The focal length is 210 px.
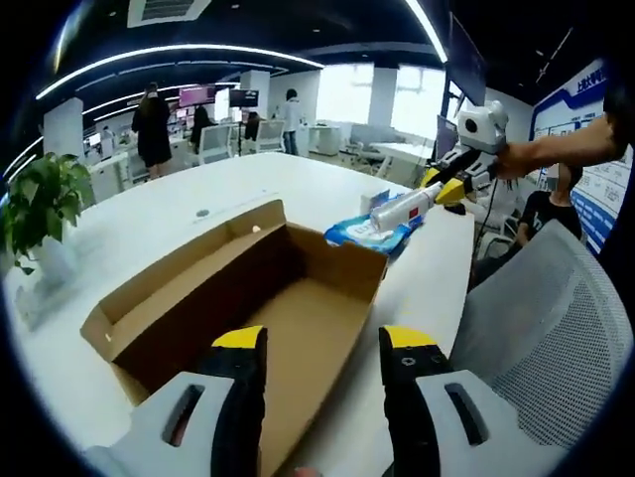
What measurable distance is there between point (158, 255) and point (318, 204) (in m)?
0.43

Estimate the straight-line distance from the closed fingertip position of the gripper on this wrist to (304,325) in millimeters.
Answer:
148

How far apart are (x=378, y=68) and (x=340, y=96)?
1290 millimetres

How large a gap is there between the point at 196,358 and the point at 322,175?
77.1 centimetres

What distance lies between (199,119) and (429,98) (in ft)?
14.46

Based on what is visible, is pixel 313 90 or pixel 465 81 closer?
pixel 465 81

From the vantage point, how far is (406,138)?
4102 mm

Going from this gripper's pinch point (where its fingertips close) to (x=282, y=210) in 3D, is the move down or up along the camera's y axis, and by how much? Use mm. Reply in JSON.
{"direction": "up", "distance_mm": 90}

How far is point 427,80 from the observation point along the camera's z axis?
3.27m

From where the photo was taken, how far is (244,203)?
55.2cm

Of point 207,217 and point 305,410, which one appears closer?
point 305,410

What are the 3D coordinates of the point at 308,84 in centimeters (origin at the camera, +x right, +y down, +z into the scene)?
(-49.0, -435.6, 488.5)

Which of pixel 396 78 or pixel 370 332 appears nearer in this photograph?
pixel 370 332

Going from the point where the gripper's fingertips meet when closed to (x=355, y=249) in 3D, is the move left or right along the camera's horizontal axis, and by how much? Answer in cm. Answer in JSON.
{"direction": "right", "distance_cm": 4.1}

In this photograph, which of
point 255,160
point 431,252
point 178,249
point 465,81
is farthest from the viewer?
point 255,160

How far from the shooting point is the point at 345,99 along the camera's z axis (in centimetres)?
451.4

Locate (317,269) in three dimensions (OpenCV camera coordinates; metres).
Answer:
(-0.011, 0.049, 0.311)

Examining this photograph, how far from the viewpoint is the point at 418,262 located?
0.39 meters

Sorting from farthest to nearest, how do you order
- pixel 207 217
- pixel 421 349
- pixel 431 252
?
1. pixel 207 217
2. pixel 431 252
3. pixel 421 349

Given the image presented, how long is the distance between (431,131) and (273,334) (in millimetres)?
4898

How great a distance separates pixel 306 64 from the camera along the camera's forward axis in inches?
176.40

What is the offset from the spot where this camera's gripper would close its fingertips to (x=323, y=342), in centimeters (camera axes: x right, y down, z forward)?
(0.1, 8.0, 11.1)

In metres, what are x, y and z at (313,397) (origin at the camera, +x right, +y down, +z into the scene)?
(-0.013, 0.169, 0.172)

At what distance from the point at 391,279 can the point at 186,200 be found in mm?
619

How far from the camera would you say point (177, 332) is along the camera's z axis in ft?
0.55

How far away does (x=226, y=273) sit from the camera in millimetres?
223

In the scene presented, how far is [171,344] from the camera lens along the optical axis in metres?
0.16
